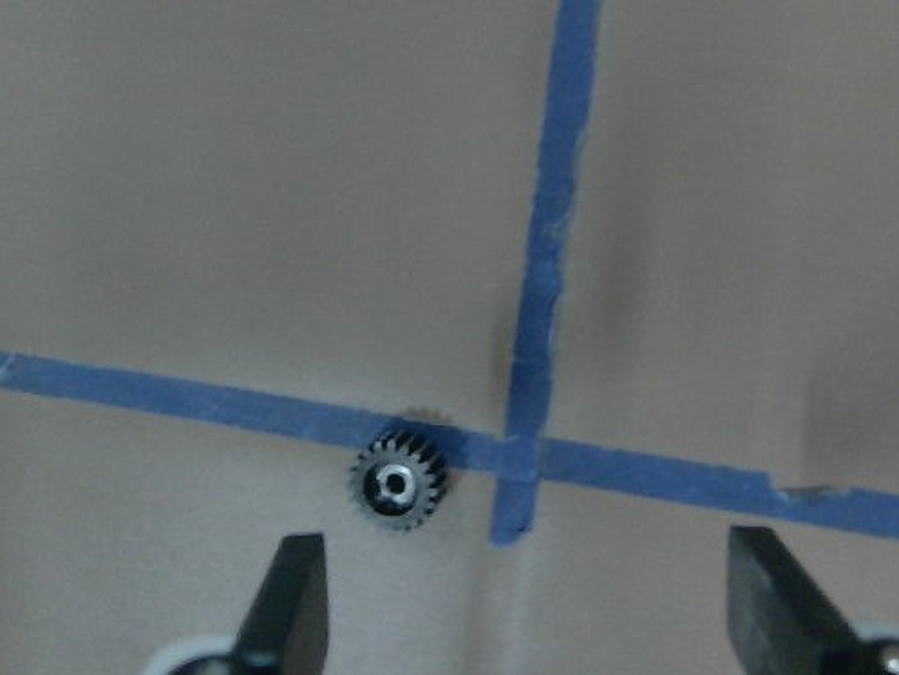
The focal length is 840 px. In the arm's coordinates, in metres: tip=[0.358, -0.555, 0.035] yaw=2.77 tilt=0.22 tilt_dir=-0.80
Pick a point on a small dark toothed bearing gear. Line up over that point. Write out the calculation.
Small dark toothed bearing gear: pixel (398, 476)
Going straight down, the gripper lands at: (543, 506)
Gap right in the picture ≈ -0.033 m
Gap up in the picture ≈ 0.007 m
Picture right, in the arm's axes = (cos(yaw), sin(yaw)) = (cos(2.77), sin(2.77)) = (-0.932, 0.363)
Picture up, in the arm's axes = (-sin(yaw), cos(yaw)) = (-0.363, -0.932)
Move = gap right * picture right + gap up * picture up = -0.033 * (-0.932, 0.363) + 0.007 * (-0.363, -0.932) = (0.028, -0.019) m
Target = tip + move = (0.358, -0.555) + (0.028, -0.019) = (0.386, -0.574) m
Length of the move = sqrt(0.028^2 + (-0.019)^2) = 0.034 m
Lined up before moving (within 0.02 m)? 0.034 >= 0.02, so no
